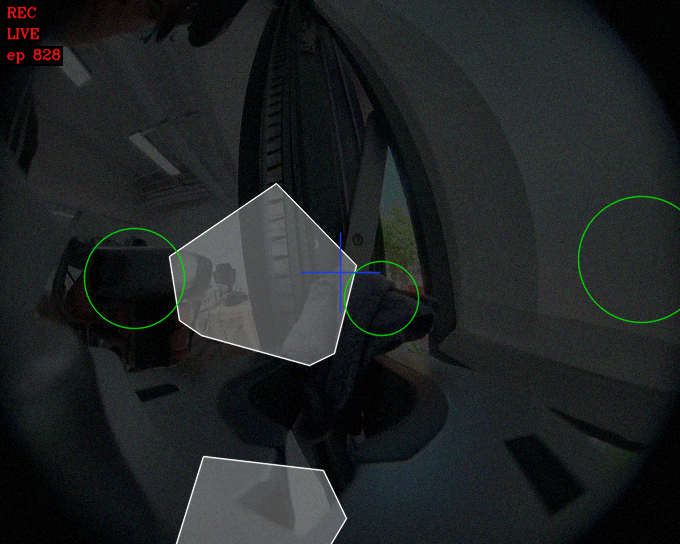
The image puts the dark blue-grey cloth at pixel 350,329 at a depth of 0.07m.
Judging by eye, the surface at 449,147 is 0.12m from the camera.
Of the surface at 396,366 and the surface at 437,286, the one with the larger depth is the surface at 437,286.
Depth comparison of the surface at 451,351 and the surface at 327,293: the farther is the surface at 451,351.
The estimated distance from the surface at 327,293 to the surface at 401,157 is 0.14m.
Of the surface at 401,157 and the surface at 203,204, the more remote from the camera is the surface at 203,204.
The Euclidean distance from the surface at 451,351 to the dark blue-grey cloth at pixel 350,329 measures 0.15m.
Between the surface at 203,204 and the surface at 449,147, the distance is 4.42m.
